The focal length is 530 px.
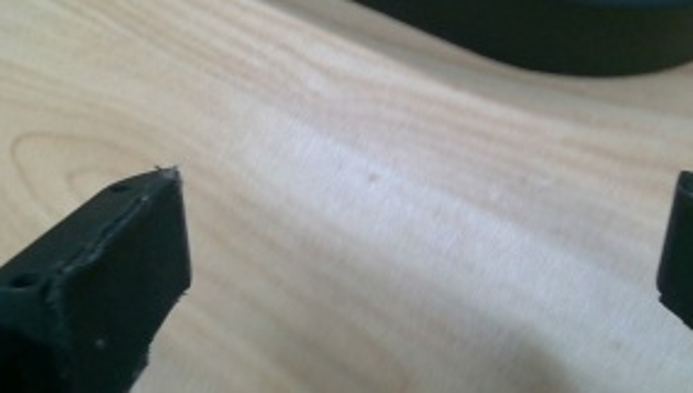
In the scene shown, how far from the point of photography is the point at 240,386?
0.121 m

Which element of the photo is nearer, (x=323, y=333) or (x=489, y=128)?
(x=323, y=333)

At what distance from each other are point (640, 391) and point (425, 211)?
0.064 meters

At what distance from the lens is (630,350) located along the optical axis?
0.393 feet

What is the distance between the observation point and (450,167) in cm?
14.3

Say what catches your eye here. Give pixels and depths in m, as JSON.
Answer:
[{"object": "tray", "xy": [618, 32], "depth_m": 0.135}]

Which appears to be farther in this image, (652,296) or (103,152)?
(103,152)

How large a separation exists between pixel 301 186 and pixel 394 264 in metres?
0.032

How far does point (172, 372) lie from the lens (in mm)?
123

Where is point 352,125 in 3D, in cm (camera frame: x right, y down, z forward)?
(0.2, -2.0, 15.0)

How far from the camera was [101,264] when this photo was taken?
0.226 feet

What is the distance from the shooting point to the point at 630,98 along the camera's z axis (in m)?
0.150

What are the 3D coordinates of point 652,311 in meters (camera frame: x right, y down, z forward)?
(0.073, 0.027, 0.123)

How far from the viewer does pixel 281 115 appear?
15.2cm

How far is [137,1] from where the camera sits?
0.572 ft

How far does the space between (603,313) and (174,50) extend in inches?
5.57

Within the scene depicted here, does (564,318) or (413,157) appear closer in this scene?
(564,318)

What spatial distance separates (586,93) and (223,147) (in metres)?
0.106
